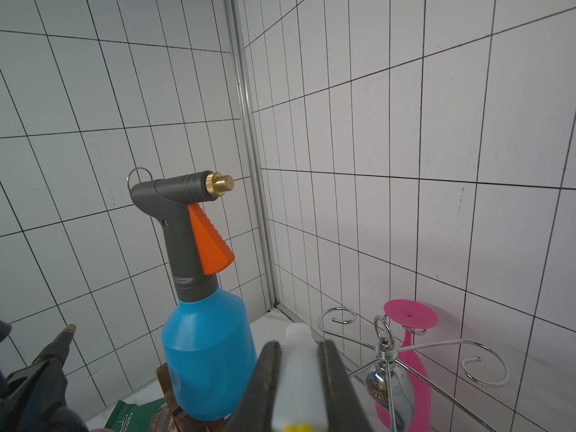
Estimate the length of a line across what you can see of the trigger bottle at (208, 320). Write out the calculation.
Real size ≈ 23.5 cm
Opposite edges: (180, 176), (227, 414)
Apparent size = √((227 - 180)² + (414 - 176)²) = 243 px
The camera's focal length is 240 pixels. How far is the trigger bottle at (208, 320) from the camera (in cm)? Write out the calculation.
Depth = focal length × real size / apparent size = 240 × 23.5 / 243 = 23.2 cm
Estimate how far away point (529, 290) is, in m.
0.31
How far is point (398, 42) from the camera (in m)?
0.38
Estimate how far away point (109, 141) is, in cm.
56.2
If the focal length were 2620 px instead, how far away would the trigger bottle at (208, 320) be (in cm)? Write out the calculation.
Depth = focal length × real size / apparent size = 2620 × 23.5 / 243 = 253.4 cm
